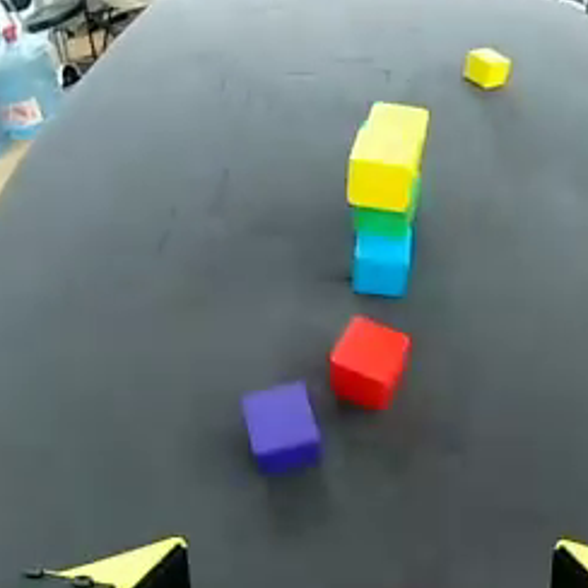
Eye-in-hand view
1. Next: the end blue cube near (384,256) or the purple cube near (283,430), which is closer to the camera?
the purple cube
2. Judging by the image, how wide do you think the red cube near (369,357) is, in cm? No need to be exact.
3cm
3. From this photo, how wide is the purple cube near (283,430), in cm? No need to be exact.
3cm
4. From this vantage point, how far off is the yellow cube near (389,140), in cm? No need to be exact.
24cm
